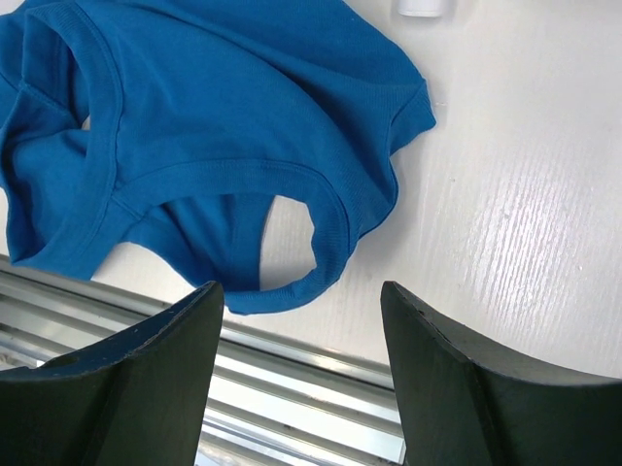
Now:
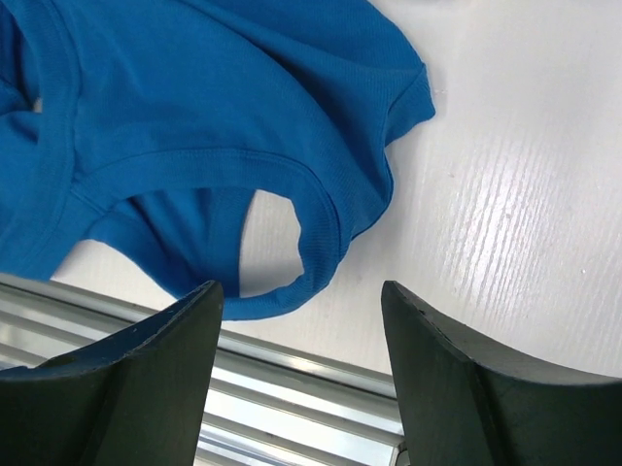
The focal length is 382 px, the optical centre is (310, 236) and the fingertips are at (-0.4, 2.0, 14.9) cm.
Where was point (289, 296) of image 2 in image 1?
[303, 288]
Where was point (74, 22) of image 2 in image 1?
[120, 53]
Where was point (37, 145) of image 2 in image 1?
[85, 158]
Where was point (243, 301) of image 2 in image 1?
[262, 294]
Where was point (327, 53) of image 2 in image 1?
[337, 73]
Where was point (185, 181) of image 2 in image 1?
[211, 188]
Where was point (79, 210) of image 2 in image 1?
[118, 215]
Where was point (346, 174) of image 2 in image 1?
[354, 178]
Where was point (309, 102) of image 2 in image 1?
[321, 115]
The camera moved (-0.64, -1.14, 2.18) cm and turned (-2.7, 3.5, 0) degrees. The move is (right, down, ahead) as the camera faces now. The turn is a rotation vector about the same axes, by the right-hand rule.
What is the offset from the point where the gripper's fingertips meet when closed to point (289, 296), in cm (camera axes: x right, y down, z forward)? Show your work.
Same point in image 1: (303, 288)
Lens distortion: small
Without the rotation = (303, 288) rotated by (2.7, -3.5, 0) degrees = (280, 270)
Disparity in y = 270 − 296 = -26 px
Pixels from centre = 270 − 236 = 34 px
Depth = (focal length × move down − pixels from centre × move ahead) ÷ disparity = (382 × (-1.14) − 34 × 2.18) ÷ (-26) = (-435.48 − 74.12) ÷ (-26) = -509.6 ÷ (-26) = 19.6 cm
Right of the camera = (x − centre x) × depth ÷ focal length = (289 − 310) × 19.6 ÷ 382 = -1.1 cm
Down from the camera = (y − centre y) × depth ÷ focal length = (296 − 236) × 19.6 ÷ 382 = 3.1 cm
From the fingertips = (right, down, depth) − fingertips = (-1.1, 3.1, 19.6) − (-0.4, 2.0, 14.9) = (-0.7, 1.1, 4.7) cm
If I closed now, would that point be between the fingertips? no
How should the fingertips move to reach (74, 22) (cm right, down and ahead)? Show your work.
Same point in image 1: (120, 53)
Lens distortion: small
Without the rotation = (120, 53) rotated by (2.7, -3.5, 0) degrees = (85, 24)
Disparity in x = 85 − 74 = 11 px
Pixels from centre = 85 − 310 = -225 px
Depth = (focal length × move right − pixels from centre × move ahead) ÷ disparity = (382 × (-0.64) − (-225) × 2.18) ÷ 11 = (-244.48 − (-490.5)) ÷ 11 = 246.02 ÷ 11 = 22.4 cm
Right of the camera ≈ -14.0 cm
Down from the camera ≈ -12.7 cm
From the fingertips = (right, down, depth) − fingertips = (-14.0, -12.7, 22.4) − (-0.4, 2.0, 14.9) = (-13.6, -14.7, 7.5) cm
If I closed now, would that point be between the fingertips? no
